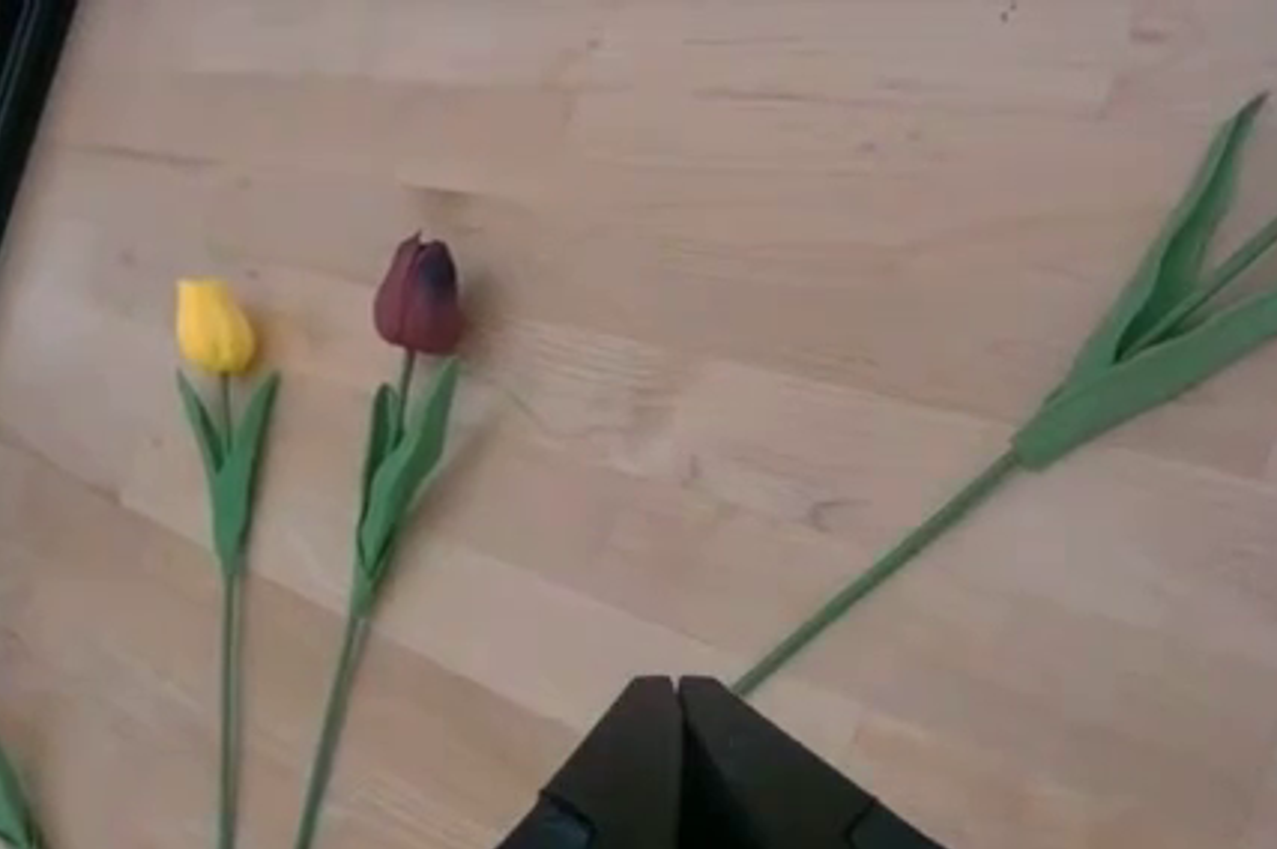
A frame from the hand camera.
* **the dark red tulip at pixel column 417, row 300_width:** 3.1 centimeters
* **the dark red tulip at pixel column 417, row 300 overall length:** 4.4 centimeters
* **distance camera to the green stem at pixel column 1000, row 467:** 28.7 centimeters
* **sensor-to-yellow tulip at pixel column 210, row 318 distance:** 44.6 centimeters
